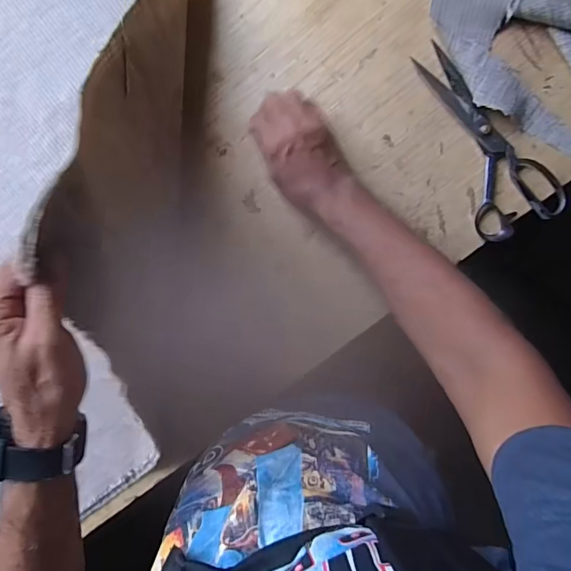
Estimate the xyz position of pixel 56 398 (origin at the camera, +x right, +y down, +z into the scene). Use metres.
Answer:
(-0.156, 0.077, 0.298)

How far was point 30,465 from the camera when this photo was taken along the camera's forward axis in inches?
12.00

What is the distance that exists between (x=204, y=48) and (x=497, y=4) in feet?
1.090

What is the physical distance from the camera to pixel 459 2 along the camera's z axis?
511 mm

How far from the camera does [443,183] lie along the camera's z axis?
0.553 meters

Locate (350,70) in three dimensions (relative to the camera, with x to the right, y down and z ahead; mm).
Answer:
(77, -257, 541)

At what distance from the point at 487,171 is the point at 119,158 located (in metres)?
0.413

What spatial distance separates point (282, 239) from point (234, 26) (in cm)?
26.3

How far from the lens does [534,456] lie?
279 millimetres

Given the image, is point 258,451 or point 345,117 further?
point 345,117

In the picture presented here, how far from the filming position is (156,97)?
474mm

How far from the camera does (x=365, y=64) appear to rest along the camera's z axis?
54.1 cm

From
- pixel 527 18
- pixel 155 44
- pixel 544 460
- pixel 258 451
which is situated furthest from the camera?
pixel 527 18

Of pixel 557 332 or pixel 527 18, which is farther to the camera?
pixel 557 332

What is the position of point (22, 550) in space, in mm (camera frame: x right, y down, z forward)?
(-185, 185, 307)

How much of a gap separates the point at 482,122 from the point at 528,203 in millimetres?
111

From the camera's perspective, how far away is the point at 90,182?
34.3cm

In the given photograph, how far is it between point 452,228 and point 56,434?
1.562 feet

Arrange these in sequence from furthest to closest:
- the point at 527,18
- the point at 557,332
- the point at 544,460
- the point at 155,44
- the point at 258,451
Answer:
the point at 557,332, the point at 527,18, the point at 155,44, the point at 258,451, the point at 544,460

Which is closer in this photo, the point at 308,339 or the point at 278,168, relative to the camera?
the point at 278,168

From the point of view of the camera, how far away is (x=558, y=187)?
0.545 meters

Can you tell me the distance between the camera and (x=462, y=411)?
0.372m

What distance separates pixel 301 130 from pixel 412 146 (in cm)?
15.0
